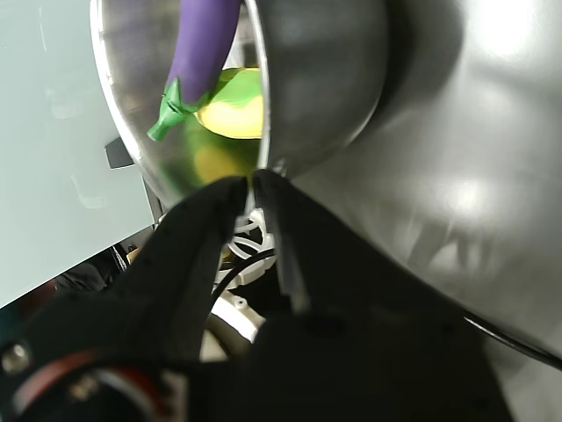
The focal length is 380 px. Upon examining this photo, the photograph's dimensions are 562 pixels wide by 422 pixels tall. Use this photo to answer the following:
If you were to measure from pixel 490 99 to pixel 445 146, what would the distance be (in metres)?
0.041

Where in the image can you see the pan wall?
(325, 78)

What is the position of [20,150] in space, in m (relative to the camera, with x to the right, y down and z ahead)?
(-0.341, -0.085, 0.410)

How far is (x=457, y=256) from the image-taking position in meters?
0.209

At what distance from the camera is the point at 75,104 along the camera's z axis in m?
0.440

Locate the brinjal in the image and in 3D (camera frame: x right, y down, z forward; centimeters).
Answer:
(201,53), at (-4.6, -10.4, 22.5)

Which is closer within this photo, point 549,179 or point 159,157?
point 549,179

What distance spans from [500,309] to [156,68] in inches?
12.14

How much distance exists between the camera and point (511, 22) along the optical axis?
0.120 m

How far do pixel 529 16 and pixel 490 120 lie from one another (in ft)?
0.202

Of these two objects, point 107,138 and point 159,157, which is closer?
point 159,157

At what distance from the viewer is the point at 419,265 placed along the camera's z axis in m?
0.237

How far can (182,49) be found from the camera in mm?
225

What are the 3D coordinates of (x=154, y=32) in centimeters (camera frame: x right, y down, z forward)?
(-9.4, -14.6, 26.4)

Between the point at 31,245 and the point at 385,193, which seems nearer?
the point at 385,193

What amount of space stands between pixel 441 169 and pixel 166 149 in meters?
0.196

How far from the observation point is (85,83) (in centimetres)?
43.4

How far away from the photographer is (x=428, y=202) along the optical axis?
0.211 meters

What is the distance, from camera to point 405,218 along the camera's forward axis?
23.1 cm
